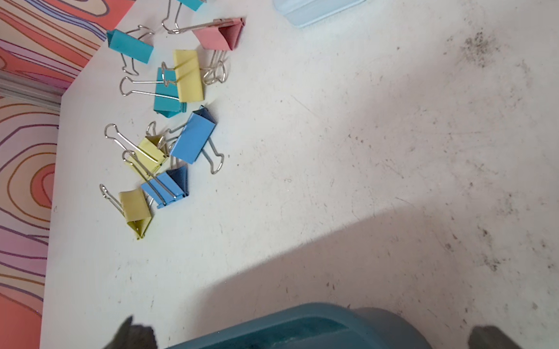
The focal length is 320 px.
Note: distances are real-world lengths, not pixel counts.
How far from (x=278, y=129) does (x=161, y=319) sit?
0.760ft

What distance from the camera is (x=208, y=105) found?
14.65 inches

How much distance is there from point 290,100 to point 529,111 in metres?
0.179

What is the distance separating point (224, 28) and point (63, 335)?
1.605 ft

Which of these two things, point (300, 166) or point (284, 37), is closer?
point (300, 166)

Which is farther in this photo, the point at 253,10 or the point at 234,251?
the point at 253,10

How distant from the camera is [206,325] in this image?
0.318 metres

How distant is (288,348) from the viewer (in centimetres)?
24.4

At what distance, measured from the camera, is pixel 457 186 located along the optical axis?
17.9 cm

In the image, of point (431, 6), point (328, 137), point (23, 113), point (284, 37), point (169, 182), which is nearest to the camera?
point (431, 6)

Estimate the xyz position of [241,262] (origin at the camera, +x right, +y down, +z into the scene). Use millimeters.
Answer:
(-32, 72, 296)

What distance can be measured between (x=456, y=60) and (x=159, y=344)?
1.222 ft

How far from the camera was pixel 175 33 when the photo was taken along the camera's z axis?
450 mm

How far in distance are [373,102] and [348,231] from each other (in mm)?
88

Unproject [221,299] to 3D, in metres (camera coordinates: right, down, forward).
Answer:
(-0.050, 0.105, 0.307)

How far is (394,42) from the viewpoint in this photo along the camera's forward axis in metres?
0.221

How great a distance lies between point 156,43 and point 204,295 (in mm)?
343

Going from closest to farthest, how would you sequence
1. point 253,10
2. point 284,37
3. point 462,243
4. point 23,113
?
1. point 462,243
2. point 284,37
3. point 253,10
4. point 23,113

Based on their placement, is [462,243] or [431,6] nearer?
[462,243]

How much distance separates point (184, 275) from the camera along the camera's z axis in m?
0.351

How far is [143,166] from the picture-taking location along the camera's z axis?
16.62 inches

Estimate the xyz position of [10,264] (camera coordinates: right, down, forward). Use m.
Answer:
(-0.472, 0.148, 0.644)

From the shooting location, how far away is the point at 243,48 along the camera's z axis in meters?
0.342
